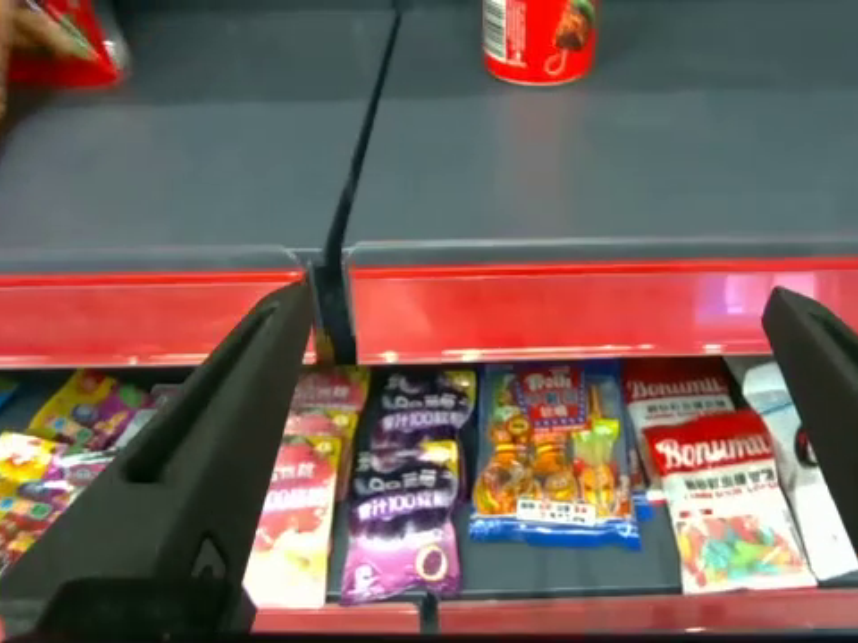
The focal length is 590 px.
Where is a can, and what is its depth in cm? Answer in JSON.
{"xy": [540, 34], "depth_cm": 32.1}
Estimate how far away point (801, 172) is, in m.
0.269
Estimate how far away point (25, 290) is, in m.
0.239
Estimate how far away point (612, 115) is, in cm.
31.2
